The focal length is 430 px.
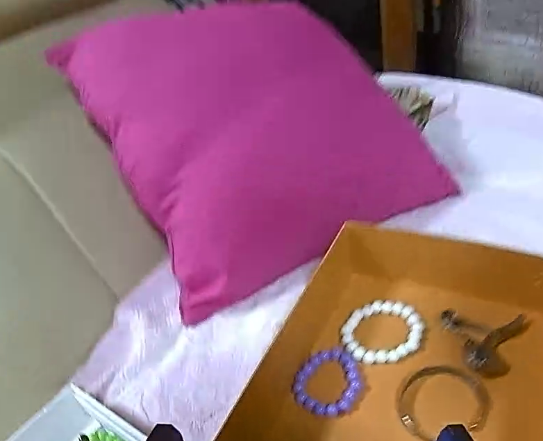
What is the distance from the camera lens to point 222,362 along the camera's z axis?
13.69 inches

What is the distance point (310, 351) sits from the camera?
323mm

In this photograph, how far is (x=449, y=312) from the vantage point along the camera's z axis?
31.7cm

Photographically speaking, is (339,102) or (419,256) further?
(339,102)

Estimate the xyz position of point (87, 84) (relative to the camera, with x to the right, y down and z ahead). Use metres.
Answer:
(-0.197, -0.156, 0.417)

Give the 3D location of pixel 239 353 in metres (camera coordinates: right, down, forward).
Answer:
(-0.029, 0.113, 0.353)

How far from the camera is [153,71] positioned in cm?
40.6

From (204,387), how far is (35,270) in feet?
0.658

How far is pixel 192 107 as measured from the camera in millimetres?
396

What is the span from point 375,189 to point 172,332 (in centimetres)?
25.7

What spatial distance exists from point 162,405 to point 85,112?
1.076ft

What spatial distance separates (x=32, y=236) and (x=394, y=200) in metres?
0.387

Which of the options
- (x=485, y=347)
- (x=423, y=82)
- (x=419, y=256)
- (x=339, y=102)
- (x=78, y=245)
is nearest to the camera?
(x=485, y=347)

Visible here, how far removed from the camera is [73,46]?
0.437m

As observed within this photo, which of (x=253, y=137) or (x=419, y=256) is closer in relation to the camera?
(x=419, y=256)

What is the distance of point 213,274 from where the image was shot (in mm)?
384

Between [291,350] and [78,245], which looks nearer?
[291,350]

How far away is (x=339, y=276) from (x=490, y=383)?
0.507 ft

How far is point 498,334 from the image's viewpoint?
0.292 metres

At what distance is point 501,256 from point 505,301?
0.048 meters

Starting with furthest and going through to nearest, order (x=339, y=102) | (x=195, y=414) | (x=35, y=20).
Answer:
(x=35, y=20) > (x=339, y=102) > (x=195, y=414)

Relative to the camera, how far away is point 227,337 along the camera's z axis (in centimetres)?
37.3

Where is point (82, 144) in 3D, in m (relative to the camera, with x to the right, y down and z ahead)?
(-0.204, -0.091, 0.429)
